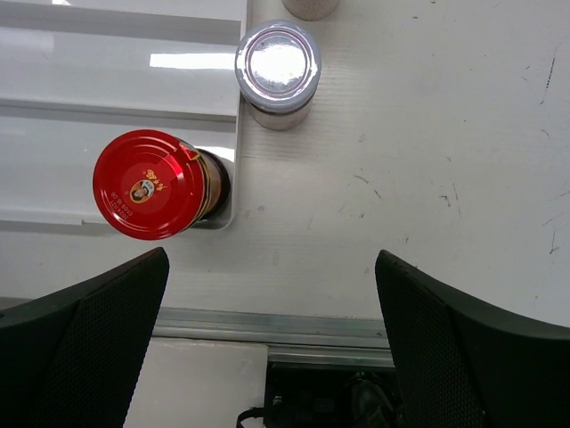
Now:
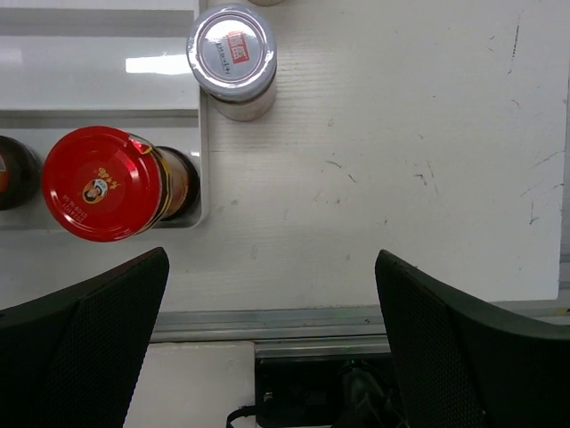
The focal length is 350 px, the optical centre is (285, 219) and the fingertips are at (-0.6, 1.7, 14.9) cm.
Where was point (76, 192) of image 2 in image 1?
[124, 190]
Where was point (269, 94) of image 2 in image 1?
[306, 108]
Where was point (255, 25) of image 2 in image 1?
[303, 43]
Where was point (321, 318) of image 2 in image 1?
[334, 328]
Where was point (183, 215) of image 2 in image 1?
[211, 216]
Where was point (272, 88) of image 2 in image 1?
[310, 102]
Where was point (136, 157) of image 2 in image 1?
[184, 162]
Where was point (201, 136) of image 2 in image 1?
[237, 142]
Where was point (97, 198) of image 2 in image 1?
[143, 198]
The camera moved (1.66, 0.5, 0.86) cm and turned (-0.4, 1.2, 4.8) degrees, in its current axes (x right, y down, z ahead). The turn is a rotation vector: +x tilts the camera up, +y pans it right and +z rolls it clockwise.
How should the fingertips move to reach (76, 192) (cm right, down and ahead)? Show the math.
Match in image 1: (124, 190)
Lens distortion: small
Without the rotation = (124, 190) rotated by (0.4, -1.2, -4.8) degrees = (113, 201)
Parallax in x = 113 - 76 = 37 px
Pixels from centre = 113 - 285 = -172 px
Depth = (focal length · move right - pixels from centre · move ahead) / parallax = (350 · 1.66 - (-172) · 0.86) / 37 = (581 - (-147.92)) / 37 = 728.92 / 37 = 19.7 cm
Right of the camera ≈ -11.9 cm
Down from the camera ≈ -1.6 cm
Offset = (right, down, depth) - fingertips = (-11.9, -1.6, 19.7) - (-0.6, 1.7, 14.9) = (-11.3, -3.3, 4.8) cm
Would the fingertips close on that exact spot? no
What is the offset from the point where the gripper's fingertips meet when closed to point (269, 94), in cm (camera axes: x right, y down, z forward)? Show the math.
Match in image 1: (306, 108)
Lens distortion: small
Without the rotation = (306, 108) rotated by (0.4, -1.2, -4.8) degrees = (289, 104)
Parallax in x = 289 - 269 = 20 px
Pixels from centre = 289 - 285 = 4 px
Depth = (focal length · move right - pixels from centre · move ahead) / parallax = (350 · 1.66 - 4 · 0.86) / 20 = (581 - 3.44) / 20 = 577.56 / 20 = 28.9 cm
Right of the camera = (x - centre x) · depth / focal length = (269 - 285) · 28.9 / 350 = -1.3 cm
Down from the camera = (y - centre y) · depth / focal length = (94 - 219) · 28.9 / 350 = -10.3 cm
Offset = (right, down, depth) - fingertips = (-1.3, -10.3, 28.9) - (-0.6, 1.7, 14.9) = (-0.7, -12.0, 14.0) cm
Would the fingertips close on that exact spot? no
